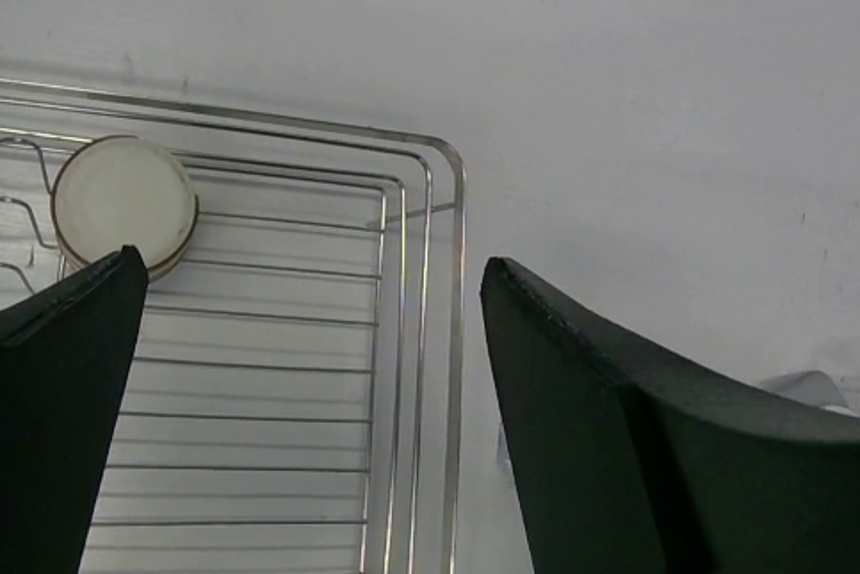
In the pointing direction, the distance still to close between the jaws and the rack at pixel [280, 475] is 5.6 cm.
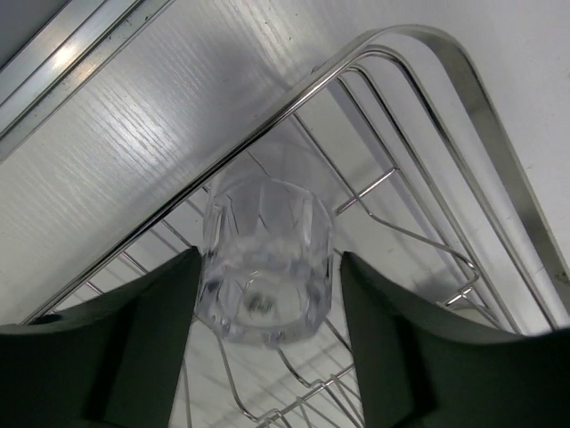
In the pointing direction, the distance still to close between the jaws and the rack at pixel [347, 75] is 10.2 cm.
